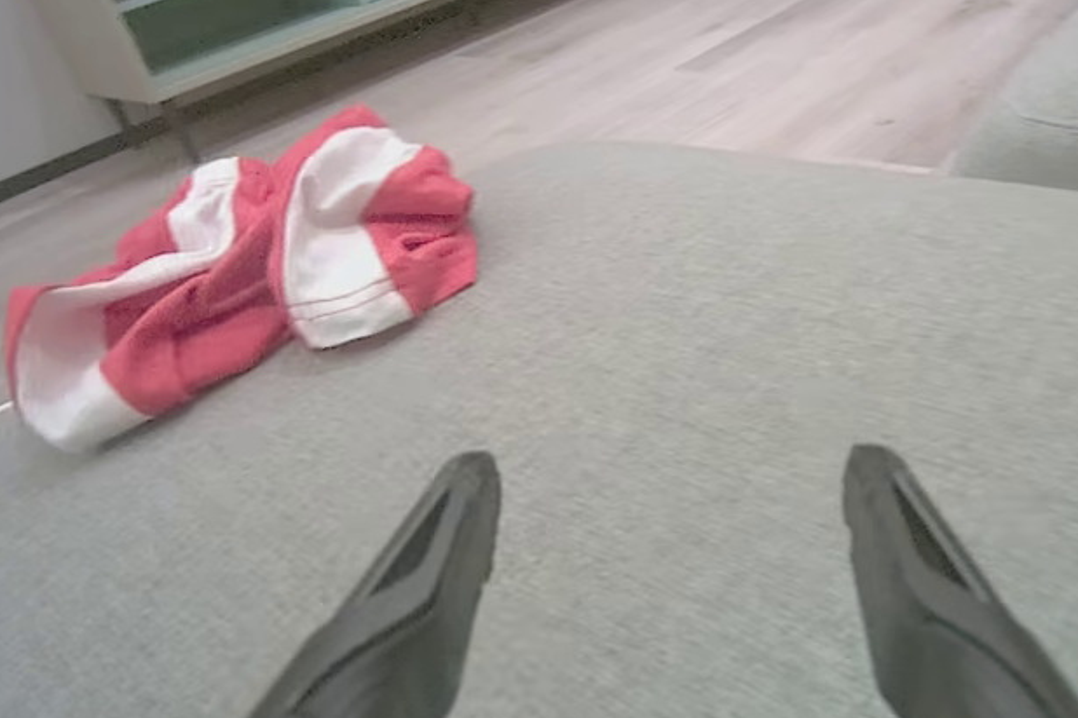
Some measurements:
Question: What would a ruler say the red-and-white garment is, lengthwise? Report lengths in inches. Roughly is fine. Spell it out.
Answer: seven inches

Question: What distance is the red-and-white garment from the camera at? Report lengths in inches. Roughly is fine. Spell it out.
Answer: thirteen inches

